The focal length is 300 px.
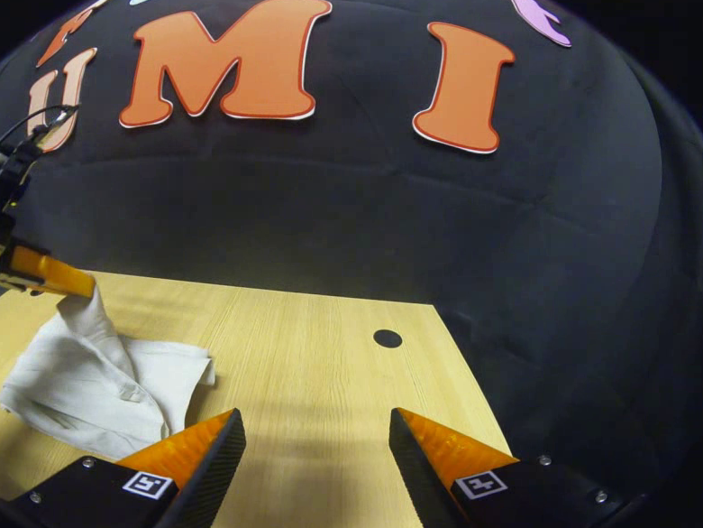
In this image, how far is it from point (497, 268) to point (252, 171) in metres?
0.395

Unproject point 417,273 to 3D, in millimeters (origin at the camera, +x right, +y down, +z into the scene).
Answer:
(101, 14, 432)

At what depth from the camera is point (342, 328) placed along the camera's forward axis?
1.191ft

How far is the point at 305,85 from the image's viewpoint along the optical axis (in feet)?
0.836

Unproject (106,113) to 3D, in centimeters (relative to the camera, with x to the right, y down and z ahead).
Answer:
(-30.9, -24.6, 22.6)

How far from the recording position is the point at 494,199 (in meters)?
0.362

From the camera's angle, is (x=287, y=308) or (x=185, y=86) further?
(x=287, y=308)

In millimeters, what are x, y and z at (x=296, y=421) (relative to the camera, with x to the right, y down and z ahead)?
(-44, 154, 214)

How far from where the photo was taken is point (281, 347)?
309mm

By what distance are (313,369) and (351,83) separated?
1.160 ft

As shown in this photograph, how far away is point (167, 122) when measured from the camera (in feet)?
0.850

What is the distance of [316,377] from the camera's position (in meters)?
0.272

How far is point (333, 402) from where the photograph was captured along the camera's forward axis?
0.794ft

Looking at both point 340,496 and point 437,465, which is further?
point 340,496

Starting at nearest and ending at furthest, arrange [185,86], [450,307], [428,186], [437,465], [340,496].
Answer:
[437,465] → [340,496] → [185,86] → [428,186] → [450,307]

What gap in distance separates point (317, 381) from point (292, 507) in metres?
0.150

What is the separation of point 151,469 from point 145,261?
0.437 m

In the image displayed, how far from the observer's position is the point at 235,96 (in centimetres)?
25.1

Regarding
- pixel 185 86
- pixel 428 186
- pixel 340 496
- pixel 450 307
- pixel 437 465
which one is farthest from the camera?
pixel 450 307

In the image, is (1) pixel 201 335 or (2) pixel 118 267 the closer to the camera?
(1) pixel 201 335

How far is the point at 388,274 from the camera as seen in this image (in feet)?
1.417

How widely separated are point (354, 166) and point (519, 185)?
23.6 cm

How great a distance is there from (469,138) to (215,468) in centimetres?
40.5
